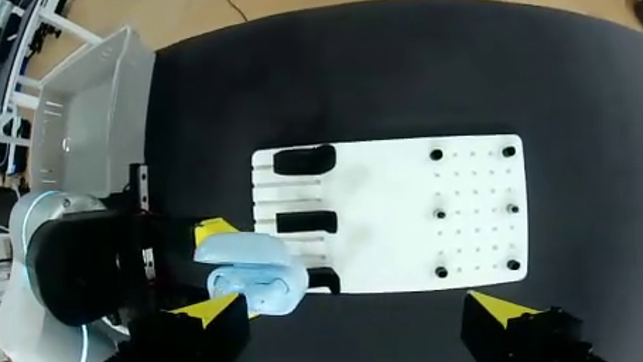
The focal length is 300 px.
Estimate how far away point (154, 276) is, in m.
0.161
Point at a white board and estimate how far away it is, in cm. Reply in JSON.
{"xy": [387, 191], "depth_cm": 30.2}
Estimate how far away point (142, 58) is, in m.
0.312
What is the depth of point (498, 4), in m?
0.301
